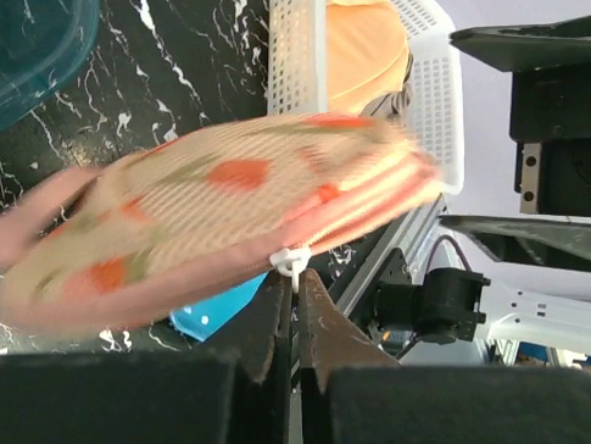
**Question:** From where this photo was taken, how far away is point x=379, y=43, in centimetres?
**Answer:** 52.9 centimetres

**Question:** Checking: how far is point x=546, y=272 from point x=149, y=112, in centimetres?
**Answer:** 75.0 centimetres

**Question:** How far away from the viewer does point x=149, y=112 sit, in centimetres?
**Answer:** 40.8 centimetres

**Question:** How much distance separates the camera from point x=446, y=236, in centimetres?
**Answer:** 87.1 centimetres

**Question:** What's the camera's distance to point x=546, y=272, in centimetres?
**Answer:** 84.7 centimetres

**Question:** Camera-to-point x=576, y=312 range, in centimetres?
**Answer:** 52.2 centimetres

**Question:** Point x=50, y=9 vs point x=257, y=211: is the first one nearer the camera?
**Answer:** no

